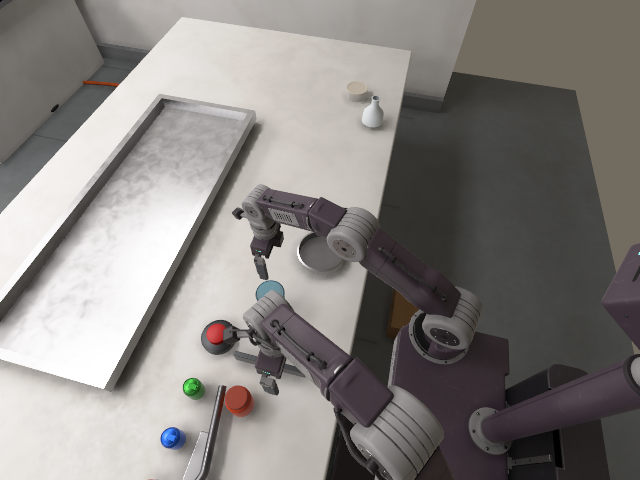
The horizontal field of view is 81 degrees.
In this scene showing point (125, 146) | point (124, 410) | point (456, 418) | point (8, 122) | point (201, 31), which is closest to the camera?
point (456, 418)

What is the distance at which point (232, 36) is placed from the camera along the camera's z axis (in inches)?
93.14

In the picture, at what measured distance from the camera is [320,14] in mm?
2832

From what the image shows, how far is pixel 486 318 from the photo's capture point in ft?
7.133

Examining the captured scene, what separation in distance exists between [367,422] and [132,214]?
1.411m

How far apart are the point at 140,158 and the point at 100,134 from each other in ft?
1.049

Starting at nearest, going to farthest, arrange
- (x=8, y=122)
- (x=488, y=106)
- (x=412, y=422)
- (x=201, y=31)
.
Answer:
(x=412, y=422)
(x=201, y=31)
(x=8, y=122)
(x=488, y=106)

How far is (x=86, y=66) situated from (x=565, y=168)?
414.4 centimetres

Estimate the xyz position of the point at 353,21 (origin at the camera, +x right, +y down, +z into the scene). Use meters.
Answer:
(0.254, -1.654, 2.815)

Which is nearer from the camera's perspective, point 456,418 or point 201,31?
point 456,418

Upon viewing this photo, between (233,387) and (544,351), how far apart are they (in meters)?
1.807

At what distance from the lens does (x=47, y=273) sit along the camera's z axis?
137.9 cm

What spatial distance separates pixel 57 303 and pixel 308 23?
8.634ft

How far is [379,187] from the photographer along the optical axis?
1.675 metres

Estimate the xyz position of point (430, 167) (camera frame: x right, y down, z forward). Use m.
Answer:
(0.847, -0.555, 2.849)

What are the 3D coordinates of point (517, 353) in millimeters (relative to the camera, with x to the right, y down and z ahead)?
(1095, 629, 2062)

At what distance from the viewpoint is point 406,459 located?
421 millimetres

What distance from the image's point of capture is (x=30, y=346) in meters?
1.228

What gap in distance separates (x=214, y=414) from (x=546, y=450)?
0.854 m

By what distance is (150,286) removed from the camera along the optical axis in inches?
51.23

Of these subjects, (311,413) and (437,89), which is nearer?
(311,413)

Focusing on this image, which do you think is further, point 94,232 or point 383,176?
point 383,176

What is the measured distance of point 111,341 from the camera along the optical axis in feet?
4.074
